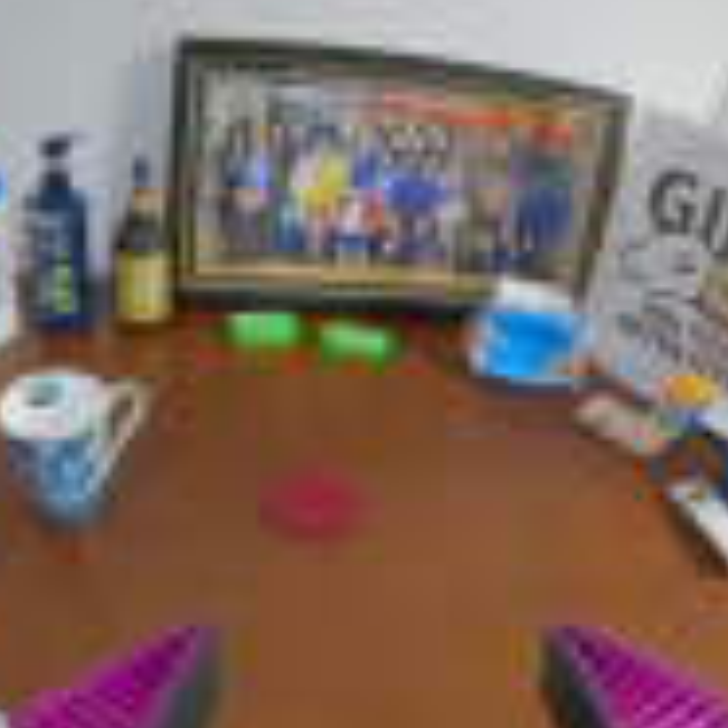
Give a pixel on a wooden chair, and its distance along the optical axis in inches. I don't see any wooden chair in this image.
Give the pixel coordinates of the small pink coaster. (x=317, y=504)
What depth does the camera see the white mug at? 18.5 inches from the camera.
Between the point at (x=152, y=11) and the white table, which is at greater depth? I can't find the white table in this picture.
Can you tell if the remote is more than 30 inches away from the camera? no
